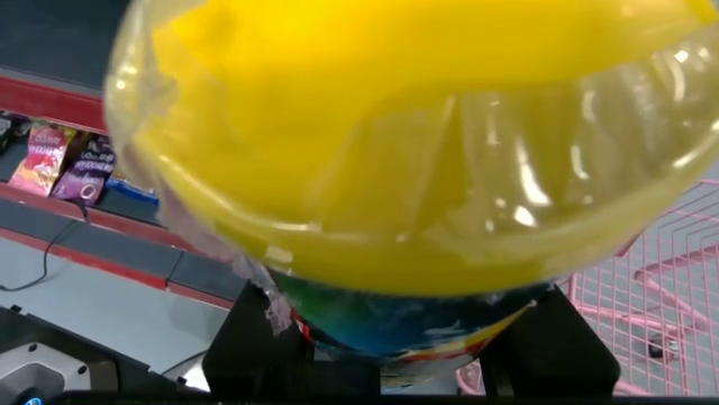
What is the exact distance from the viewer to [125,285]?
126.8 cm

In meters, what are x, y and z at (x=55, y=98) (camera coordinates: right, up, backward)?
(-0.314, 0.107, -0.398)

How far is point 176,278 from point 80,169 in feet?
1.51

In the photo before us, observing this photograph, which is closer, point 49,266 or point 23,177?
point 23,177

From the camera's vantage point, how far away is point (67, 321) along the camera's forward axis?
1.24 meters

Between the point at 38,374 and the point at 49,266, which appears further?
the point at 49,266

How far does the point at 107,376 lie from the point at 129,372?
0.061 feet

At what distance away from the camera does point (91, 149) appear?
2.856ft

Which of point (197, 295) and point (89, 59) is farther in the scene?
point (197, 295)

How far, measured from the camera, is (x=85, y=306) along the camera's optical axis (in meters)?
1.25

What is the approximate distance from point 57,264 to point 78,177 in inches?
27.81

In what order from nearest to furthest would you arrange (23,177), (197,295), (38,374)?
(38,374) → (23,177) → (197,295)

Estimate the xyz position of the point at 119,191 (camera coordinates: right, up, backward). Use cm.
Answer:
(-50.9, 1.9, -81.7)

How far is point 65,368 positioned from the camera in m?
0.36

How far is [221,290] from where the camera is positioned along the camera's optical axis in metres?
1.15

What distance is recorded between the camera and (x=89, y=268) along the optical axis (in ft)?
4.29

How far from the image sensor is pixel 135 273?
1.22 meters

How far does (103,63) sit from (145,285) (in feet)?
3.43

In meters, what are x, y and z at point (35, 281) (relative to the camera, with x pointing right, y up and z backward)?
(-1.103, -0.282, -1.309)

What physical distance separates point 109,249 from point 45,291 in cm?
27.2

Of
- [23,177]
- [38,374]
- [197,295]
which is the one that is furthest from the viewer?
[197,295]

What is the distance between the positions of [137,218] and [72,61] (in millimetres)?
441

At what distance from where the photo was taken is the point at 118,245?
1.27 meters
